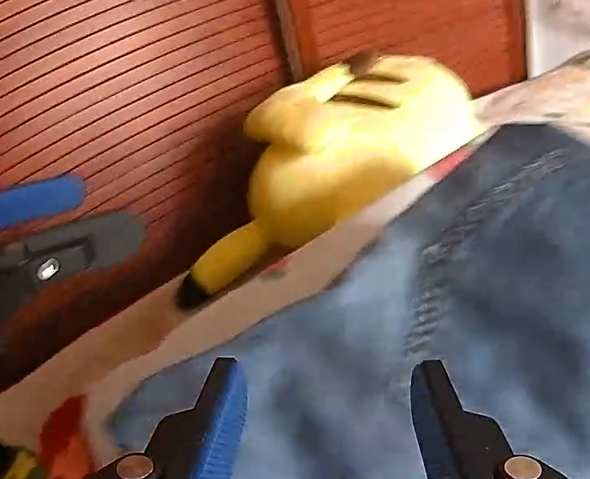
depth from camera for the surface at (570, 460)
Around 18.2 centimeters
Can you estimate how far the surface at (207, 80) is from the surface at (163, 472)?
Around 78.0 centimeters
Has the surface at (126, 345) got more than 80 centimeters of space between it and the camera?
No
